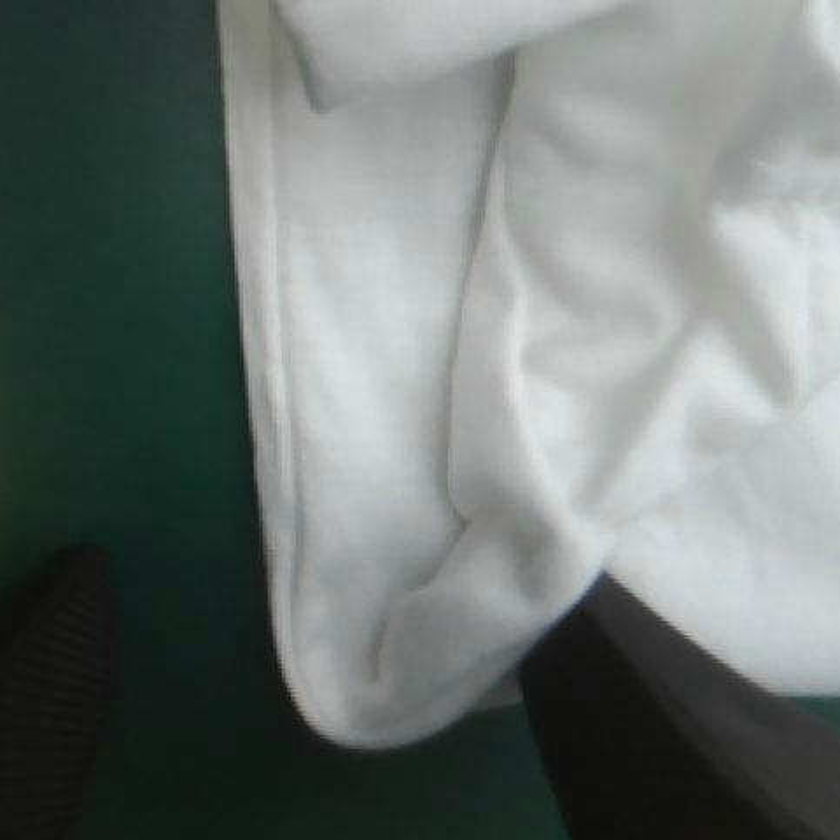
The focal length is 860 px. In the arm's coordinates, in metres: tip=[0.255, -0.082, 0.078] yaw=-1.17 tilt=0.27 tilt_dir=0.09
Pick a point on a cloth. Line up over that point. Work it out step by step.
Cloth: at (559, 298)
Where the gripper would land: (325, 604)
Offset right in the image ~ 0.031 m
Offset up in the image ~ 0.041 m
Image right, in the arm's axes = (cos(yaw), sin(yaw)) = (cos(-1.17), sin(-1.17)) = (0.390, -0.921)
Image up, in the arm's axes = (-sin(yaw), cos(yaw)) = (0.921, 0.390)
Move = offset right * image right + offset up * image up = 0.031 * (0.390, -0.921) + 0.041 * (0.921, 0.390) = (0.050, -0.013) m
Goal = tip + move = (0.255, -0.082) + (0.050, -0.013) = (0.305, -0.095) m
Length of the move = sqrt(0.050**2 + (-0.013)**2) = 0.052 m
Lined up already (within 0.02 m)? 0.052 >= 0.02, so no
